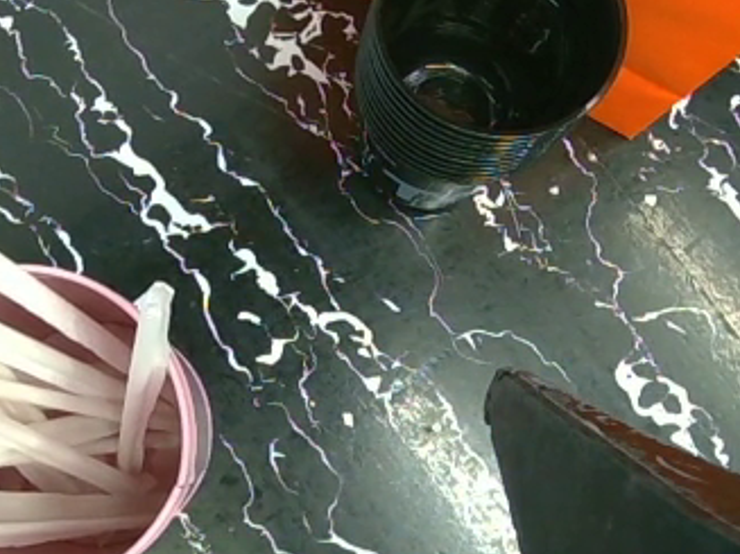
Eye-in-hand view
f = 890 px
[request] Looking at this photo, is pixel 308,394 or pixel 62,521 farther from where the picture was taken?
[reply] pixel 308,394
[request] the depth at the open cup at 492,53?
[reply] 392 mm
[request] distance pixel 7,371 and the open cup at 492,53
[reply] 241 mm
